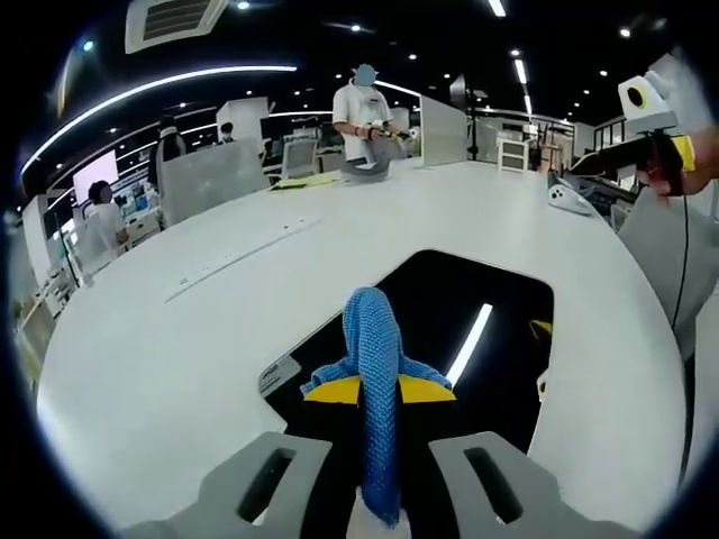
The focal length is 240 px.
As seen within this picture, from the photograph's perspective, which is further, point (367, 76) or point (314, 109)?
point (314, 109)

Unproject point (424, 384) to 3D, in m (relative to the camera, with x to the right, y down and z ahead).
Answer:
(0.022, 0.048, 0.094)

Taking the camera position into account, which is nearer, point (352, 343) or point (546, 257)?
point (352, 343)

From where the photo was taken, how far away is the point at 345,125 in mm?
1366

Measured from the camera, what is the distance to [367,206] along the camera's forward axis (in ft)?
1.543

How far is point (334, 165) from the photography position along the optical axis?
13.942ft

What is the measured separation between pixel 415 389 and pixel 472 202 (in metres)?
0.480

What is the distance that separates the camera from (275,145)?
322.3cm

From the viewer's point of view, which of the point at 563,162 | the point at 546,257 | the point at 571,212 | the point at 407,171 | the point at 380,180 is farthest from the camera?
the point at 563,162

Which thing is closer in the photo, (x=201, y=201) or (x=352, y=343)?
(x=352, y=343)

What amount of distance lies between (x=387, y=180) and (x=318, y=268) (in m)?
0.576

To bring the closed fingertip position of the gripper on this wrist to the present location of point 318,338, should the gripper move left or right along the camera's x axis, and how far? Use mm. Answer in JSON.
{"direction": "left", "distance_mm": 37}

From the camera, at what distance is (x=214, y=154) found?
746 millimetres

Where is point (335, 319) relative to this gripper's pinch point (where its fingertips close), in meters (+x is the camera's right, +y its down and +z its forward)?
(-0.027, -0.016, 0.056)

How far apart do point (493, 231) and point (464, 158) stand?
4.736 ft

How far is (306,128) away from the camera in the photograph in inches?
203.97

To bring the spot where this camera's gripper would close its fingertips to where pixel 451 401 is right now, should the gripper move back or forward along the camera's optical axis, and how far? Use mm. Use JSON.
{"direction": "back", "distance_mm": 46}

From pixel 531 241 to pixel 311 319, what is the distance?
0.317 metres

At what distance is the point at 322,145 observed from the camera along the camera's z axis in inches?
202.38

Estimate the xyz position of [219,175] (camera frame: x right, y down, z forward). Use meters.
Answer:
(-0.659, -0.423, 0.795)

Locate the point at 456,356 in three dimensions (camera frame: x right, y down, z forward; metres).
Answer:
(0.054, 0.054, 0.142)

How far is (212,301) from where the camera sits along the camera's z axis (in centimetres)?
21.7

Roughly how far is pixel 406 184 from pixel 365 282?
521 mm

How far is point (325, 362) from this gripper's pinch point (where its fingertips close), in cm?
3.6

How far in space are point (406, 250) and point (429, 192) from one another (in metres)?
0.343

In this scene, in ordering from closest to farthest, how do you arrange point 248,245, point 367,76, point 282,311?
1. point 282,311
2. point 248,245
3. point 367,76

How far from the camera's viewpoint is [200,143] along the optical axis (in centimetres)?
426.9
